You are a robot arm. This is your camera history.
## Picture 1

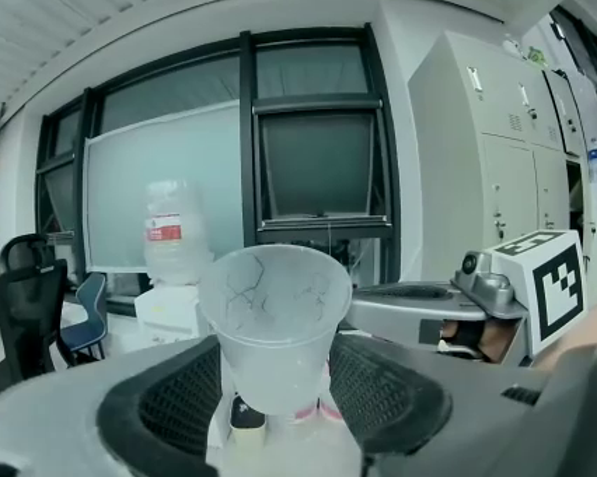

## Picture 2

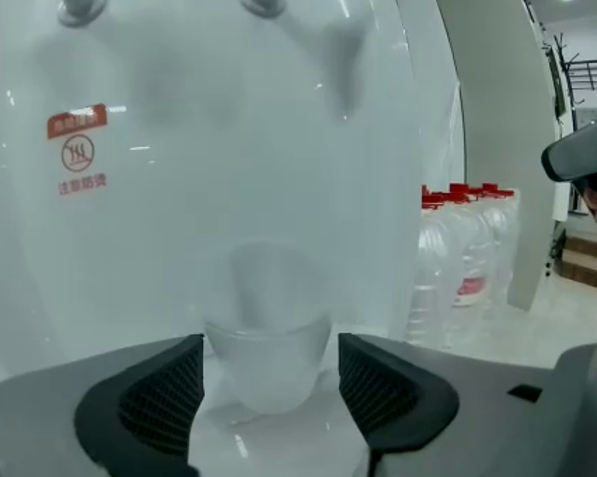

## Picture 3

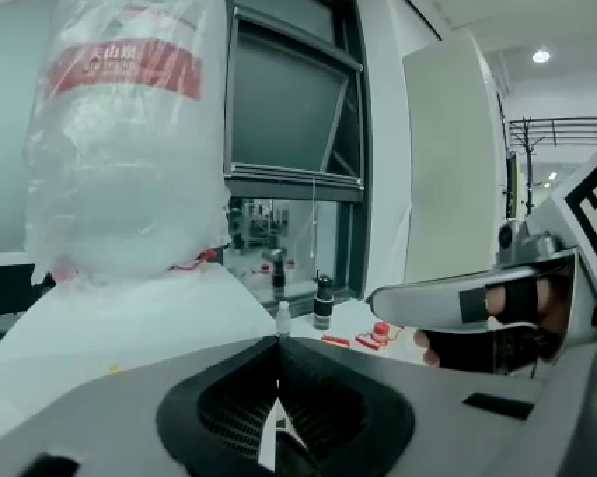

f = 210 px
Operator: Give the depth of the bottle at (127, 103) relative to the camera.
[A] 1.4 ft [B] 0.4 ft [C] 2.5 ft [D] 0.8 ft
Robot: [B] 0.4 ft
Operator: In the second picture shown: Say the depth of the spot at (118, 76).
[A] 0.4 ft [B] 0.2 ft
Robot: [B] 0.2 ft
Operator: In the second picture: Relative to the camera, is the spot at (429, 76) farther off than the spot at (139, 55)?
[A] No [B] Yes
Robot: [B] Yes
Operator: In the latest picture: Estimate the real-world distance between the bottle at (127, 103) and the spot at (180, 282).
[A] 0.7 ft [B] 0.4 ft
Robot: [A] 0.7 ft
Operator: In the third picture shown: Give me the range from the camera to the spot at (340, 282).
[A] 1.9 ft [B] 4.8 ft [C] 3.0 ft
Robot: [B] 4.8 ft
